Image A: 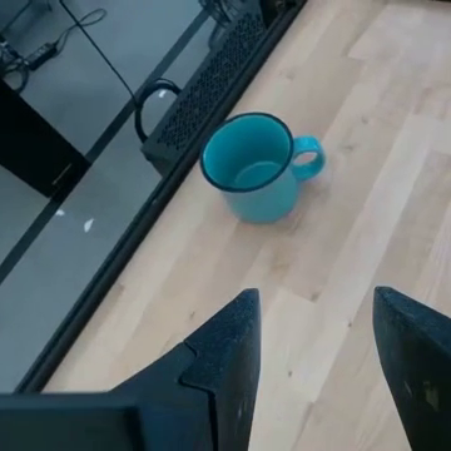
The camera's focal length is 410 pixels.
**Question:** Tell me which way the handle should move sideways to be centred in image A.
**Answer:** left

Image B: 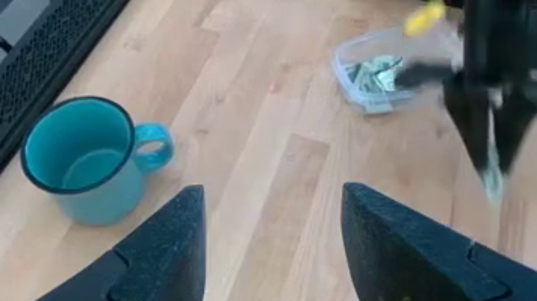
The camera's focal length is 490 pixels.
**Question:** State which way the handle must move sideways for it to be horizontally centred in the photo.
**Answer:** right

